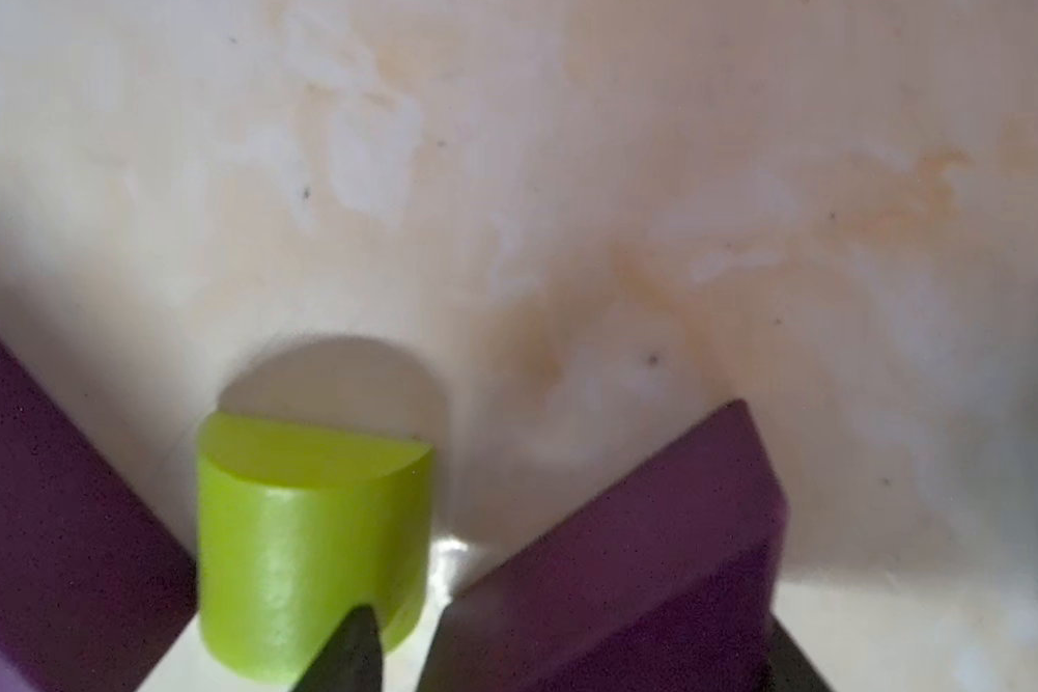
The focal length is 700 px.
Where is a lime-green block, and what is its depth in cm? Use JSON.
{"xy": [311, 500], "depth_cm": 9.2}
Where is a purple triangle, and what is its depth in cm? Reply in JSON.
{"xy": [594, 665], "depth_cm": 7.9}
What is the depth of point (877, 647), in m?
0.107
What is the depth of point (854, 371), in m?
0.100
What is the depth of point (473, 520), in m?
0.109
